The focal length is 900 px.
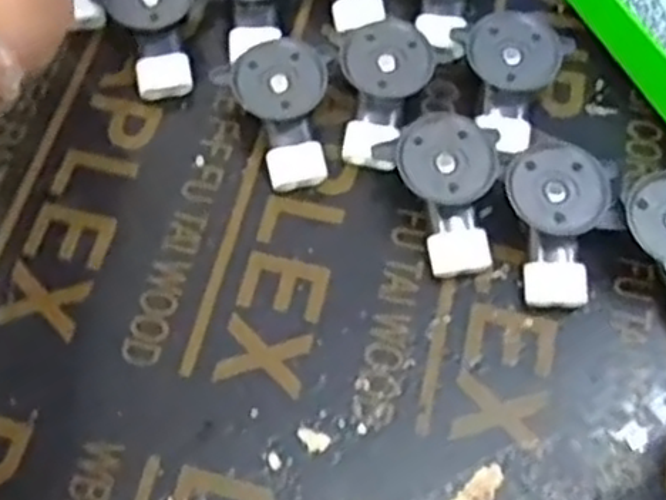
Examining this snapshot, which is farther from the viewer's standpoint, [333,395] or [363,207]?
[363,207]

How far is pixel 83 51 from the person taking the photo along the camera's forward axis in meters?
0.443

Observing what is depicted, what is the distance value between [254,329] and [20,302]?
0.101 m

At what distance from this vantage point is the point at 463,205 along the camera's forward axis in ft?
1.270

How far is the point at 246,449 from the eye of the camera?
1.187ft

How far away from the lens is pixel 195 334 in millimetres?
381

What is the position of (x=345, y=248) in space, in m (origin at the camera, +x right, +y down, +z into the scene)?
(0.005, -0.001, 0.401)

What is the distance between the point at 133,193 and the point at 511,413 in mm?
192

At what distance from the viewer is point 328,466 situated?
0.359 m

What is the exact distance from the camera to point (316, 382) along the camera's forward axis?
0.374 metres

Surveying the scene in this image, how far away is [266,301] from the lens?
15.31 inches

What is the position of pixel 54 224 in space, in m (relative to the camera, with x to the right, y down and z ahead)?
(-0.126, -0.012, 0.403)

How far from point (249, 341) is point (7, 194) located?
133 mm

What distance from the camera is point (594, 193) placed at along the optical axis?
1.252 feet

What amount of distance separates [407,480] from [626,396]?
3.81 inches

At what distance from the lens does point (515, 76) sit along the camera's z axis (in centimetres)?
41.1

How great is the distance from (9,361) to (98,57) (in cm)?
15.7

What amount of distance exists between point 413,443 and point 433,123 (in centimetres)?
13.5

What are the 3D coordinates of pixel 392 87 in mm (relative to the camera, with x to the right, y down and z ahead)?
(27, -75, 407)

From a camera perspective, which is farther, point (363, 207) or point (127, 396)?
point (363, 207)
